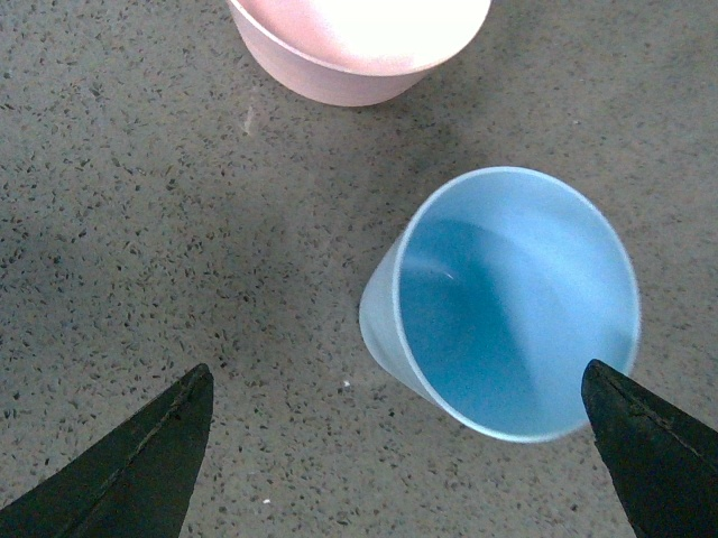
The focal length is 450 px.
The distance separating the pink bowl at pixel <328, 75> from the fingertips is 5 inches.
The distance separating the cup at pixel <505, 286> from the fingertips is 4 inches.
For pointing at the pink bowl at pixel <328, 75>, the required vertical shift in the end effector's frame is up.
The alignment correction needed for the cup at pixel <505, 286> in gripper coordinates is 2 inches to the right and 1 inch down.
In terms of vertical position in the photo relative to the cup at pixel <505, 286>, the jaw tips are further down.
